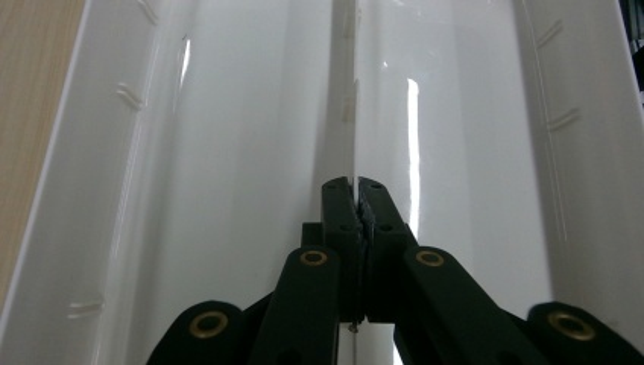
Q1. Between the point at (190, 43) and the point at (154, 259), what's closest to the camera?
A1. point at (154, 259)

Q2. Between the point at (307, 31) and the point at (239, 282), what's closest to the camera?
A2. point at (239, 282)

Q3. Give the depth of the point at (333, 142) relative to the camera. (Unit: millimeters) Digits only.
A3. 197

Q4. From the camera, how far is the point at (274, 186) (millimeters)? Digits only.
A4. 190

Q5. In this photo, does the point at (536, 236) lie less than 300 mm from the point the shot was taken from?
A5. yes

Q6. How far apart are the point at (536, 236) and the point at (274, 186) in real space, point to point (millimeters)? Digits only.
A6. 158

